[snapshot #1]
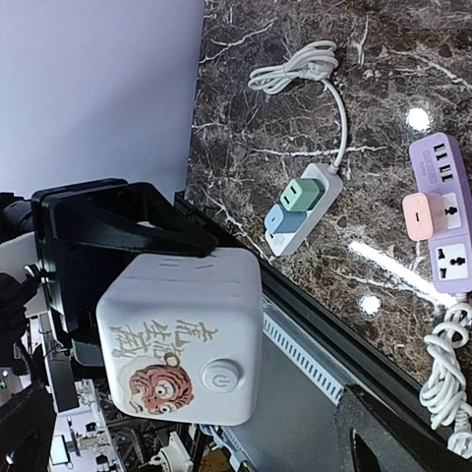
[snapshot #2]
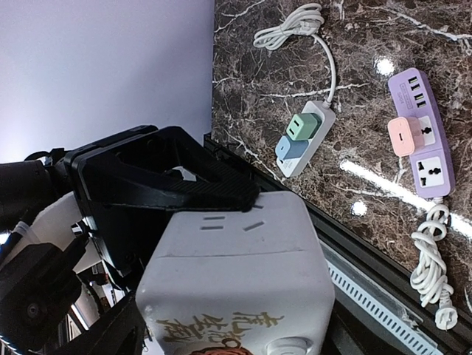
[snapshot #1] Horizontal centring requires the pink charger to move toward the left.
